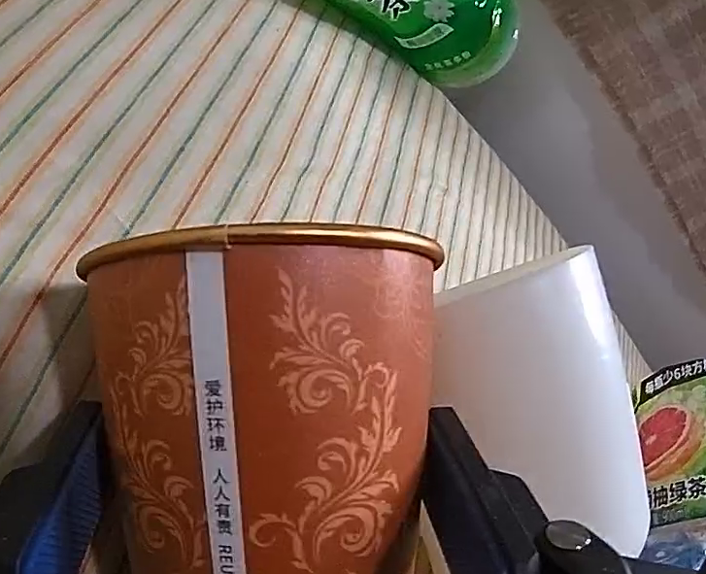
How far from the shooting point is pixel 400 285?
0.097 metres

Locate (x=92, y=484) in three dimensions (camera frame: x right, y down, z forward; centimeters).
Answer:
(-4.6, 3.6, 9.6)

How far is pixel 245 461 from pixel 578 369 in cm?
9.2

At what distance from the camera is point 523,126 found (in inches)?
13.40

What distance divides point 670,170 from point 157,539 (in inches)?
13.91

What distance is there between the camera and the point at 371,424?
0.301 ft

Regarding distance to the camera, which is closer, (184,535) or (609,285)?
(184,535)

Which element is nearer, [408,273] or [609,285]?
[408,273]

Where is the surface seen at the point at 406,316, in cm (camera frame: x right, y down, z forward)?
(0.9, 0.5, 9.8)

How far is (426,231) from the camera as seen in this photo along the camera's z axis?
0.233 metres

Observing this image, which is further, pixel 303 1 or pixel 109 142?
pixel 303 1

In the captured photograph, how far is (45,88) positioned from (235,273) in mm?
85

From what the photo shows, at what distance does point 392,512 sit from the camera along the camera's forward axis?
0.315 feet

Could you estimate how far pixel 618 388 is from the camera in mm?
151

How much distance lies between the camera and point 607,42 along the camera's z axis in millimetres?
283

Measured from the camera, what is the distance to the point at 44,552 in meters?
0.071

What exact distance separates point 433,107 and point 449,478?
0.671ft

